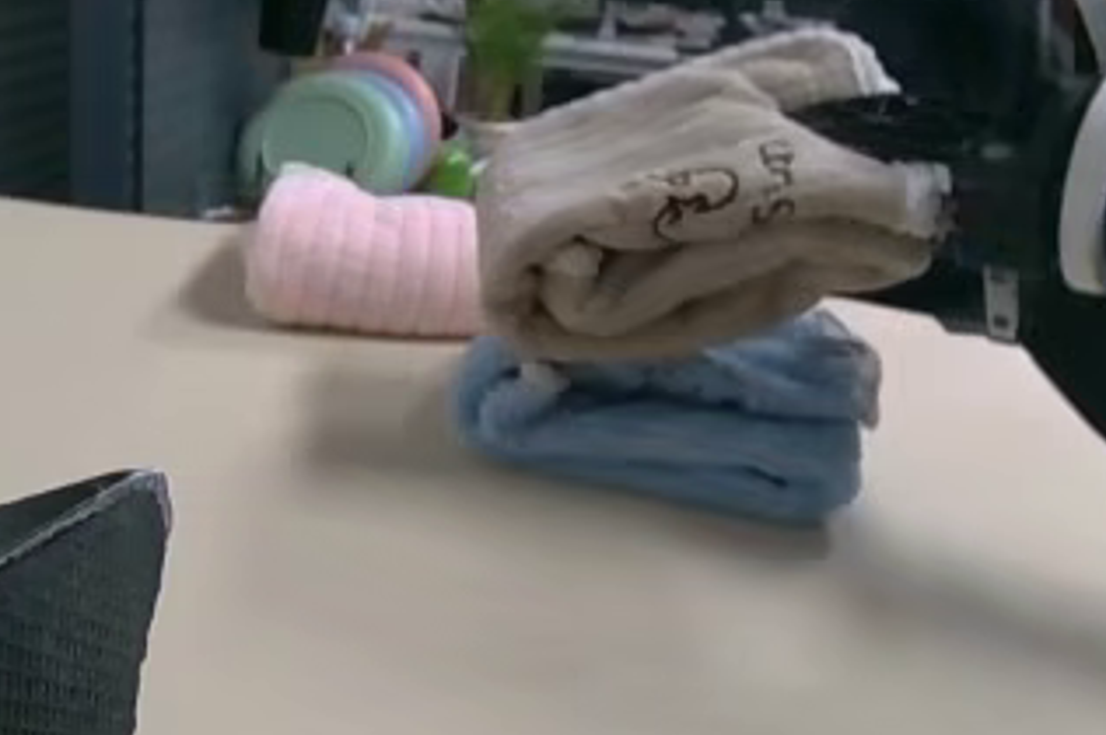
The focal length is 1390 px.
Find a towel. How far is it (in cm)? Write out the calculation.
Position in the image: (736, 428)
Opposite edges: (456, 418), (873, 418)
Apparent size = 873 − 456 = 417 px
Physical size ≈ 14.1 cm
Depth = focal length × physical size ÷ apparent size = 1390 × 14.1 ÷ 417 = 47.0 cm
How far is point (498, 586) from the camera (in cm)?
38.6
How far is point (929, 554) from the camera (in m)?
0.438
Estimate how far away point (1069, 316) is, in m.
0.414
